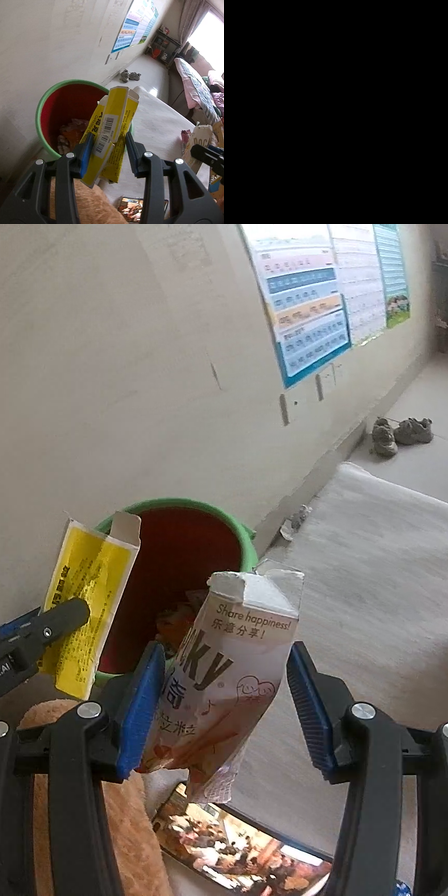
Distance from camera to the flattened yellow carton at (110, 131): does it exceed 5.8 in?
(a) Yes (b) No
b
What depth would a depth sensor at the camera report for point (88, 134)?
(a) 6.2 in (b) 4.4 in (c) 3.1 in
b
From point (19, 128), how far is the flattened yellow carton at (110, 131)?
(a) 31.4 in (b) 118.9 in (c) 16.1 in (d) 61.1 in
c
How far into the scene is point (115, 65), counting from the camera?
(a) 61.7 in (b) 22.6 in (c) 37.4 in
c
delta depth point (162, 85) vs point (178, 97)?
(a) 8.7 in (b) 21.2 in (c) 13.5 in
b
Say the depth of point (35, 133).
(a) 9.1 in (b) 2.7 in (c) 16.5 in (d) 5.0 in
c
